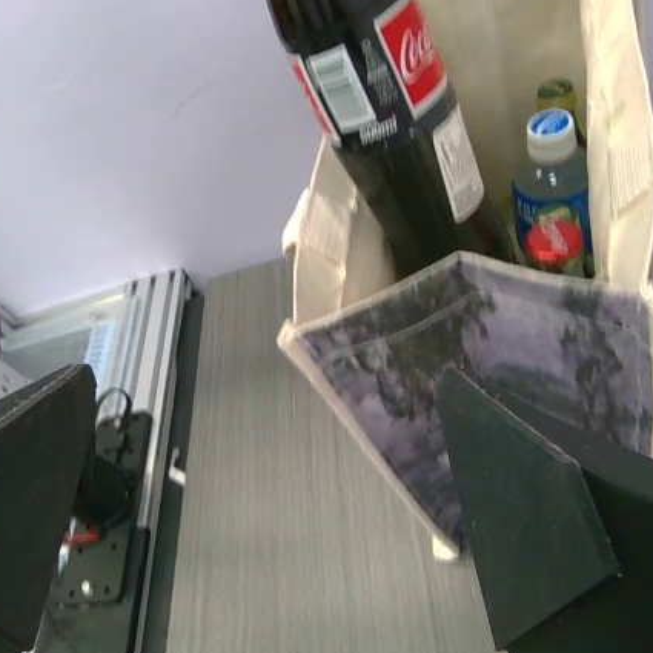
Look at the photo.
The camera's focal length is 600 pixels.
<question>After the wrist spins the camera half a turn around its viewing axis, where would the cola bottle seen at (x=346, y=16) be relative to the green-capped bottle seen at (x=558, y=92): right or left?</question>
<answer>right</answer>
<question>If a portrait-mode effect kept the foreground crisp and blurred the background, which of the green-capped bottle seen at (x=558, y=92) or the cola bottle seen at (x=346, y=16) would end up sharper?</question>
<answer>the cola bottle</answer>
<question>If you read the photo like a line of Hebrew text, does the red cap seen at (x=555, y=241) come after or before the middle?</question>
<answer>before</answer>
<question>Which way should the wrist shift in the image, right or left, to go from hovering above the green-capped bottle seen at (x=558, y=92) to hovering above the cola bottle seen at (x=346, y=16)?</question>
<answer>left</answer>
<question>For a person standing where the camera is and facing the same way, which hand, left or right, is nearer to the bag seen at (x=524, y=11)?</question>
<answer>right</answer>
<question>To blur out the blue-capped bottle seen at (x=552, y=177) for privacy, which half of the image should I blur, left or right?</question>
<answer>right</answer>
